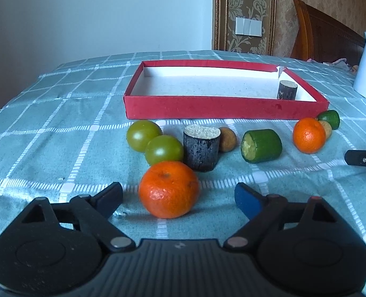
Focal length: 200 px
1. From the camera, how far is the brown round fruit at (227, 139)?
Options: 197 millimeters | 631 millimeters | 1129 millimeters | 353 millimeters
197 millimeters
2. I want to know how far the red box at (225, 107) is from the brown round fruit at (227, 139).
Options: 32 millimeters | 321 millimeters | 68 millimeters | 148 millimeters
68 millimeters
3. Let me know the depth of the spot at (326, 47).
Options: 303 millimeters | 1879 millimeters | 557 millimeters | 1023 millimeters
1023 millimeters
